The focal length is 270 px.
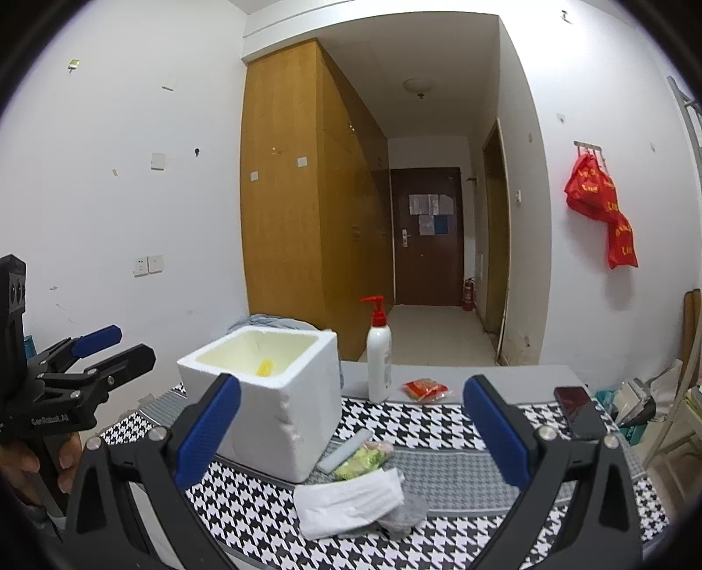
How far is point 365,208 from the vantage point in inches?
96.32

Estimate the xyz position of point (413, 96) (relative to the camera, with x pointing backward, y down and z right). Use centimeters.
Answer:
(-218.8, -213.2, 64.4)

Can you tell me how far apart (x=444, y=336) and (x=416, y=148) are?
271.9 cm

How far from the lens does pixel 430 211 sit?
3.620 m

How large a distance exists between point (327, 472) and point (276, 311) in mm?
1518

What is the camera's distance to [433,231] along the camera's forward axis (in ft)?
12.046

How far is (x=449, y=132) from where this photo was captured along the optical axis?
3.121 m

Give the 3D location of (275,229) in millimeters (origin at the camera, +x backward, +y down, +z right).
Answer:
(-1603, -436, -477)

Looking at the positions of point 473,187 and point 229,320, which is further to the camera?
point 473,187

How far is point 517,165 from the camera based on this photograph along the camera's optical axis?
55.96 inches

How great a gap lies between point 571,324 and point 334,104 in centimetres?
210.2

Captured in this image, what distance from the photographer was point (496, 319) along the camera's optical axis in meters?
2.630

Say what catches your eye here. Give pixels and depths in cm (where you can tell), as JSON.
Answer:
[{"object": "white strip", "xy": [345, 449], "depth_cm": 34.9}, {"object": "tissue", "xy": [351, 504], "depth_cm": 22.9}, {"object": "black phone", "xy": [579, 412]}, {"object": "white pump bottle", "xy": [379, 358], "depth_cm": 45.8}]

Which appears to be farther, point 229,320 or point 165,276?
point 229,320

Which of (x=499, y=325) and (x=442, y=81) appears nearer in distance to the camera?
(x=442, y=81)

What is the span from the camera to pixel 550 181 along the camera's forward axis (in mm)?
970

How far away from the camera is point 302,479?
0.949 feet

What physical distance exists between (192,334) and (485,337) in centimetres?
262.6
